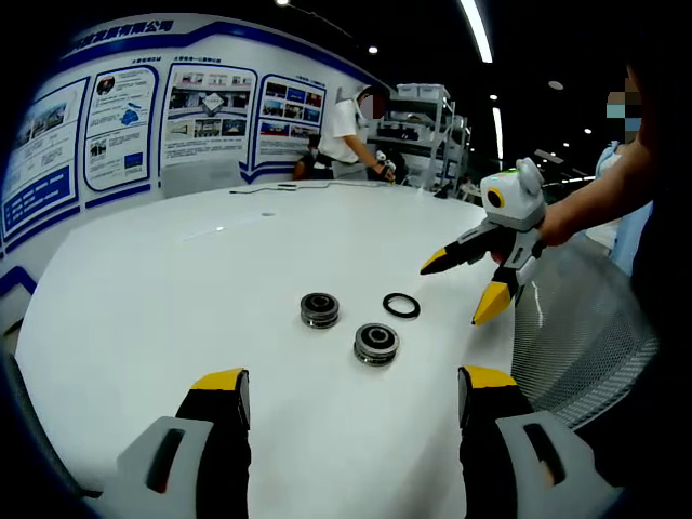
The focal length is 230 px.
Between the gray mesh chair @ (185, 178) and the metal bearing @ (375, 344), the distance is 112.1 cm.
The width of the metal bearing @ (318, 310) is 3.8 cm.
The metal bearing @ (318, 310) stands 2.0 cm high.
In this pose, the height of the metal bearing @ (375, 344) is 2.1 cm.
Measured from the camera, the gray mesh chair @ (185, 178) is 81.9 cm away.
